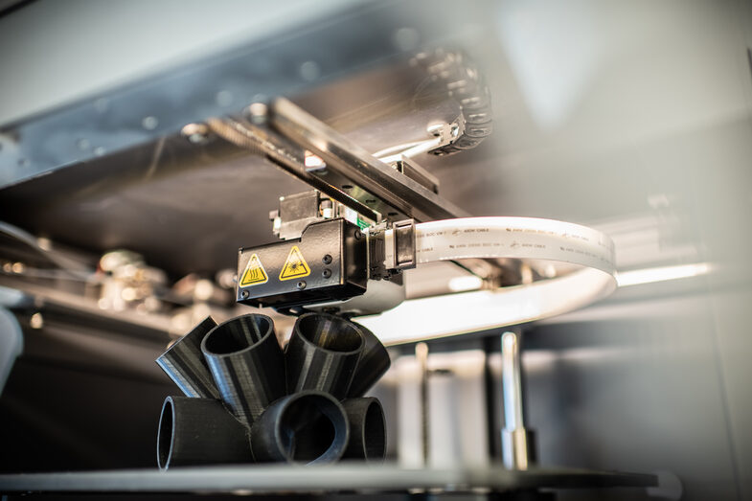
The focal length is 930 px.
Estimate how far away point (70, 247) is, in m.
1.099
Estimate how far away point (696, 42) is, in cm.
63.8
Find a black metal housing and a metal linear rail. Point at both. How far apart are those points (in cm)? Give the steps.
Black metal housing: at (321, 261), depth ≈ 62.8 cm
Metal linear rail: at (359, 169), depth ≈ 64.3 cm
Difference across the image ≈ 6.9 cm
Depth difference = 64.3 − 62.8 = 1.5 cm
Total distance = √(difference across the image² + depth difference²) = √(6.9² + 1.5²) = 7.1 cm
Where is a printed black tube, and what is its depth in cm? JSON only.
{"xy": [245, 364], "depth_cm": 60.9}
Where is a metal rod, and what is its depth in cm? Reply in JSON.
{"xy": [513, 407], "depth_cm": 90.4}
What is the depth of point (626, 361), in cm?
92.1
